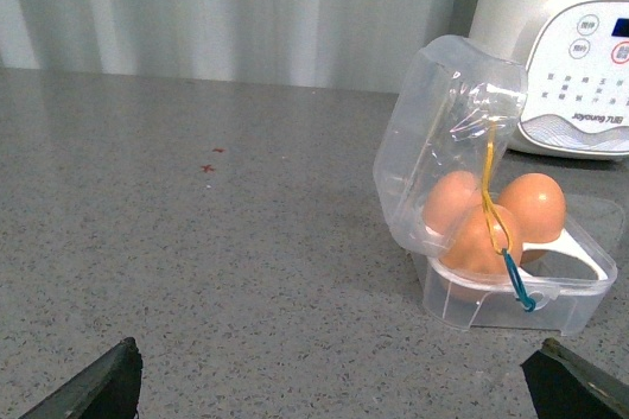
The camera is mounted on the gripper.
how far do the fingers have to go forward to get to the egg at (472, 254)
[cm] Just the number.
13

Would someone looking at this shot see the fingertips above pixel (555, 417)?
yes

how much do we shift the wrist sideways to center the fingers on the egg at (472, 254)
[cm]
9 to the right

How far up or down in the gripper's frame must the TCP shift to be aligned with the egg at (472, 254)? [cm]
5 down

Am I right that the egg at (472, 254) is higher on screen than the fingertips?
yes

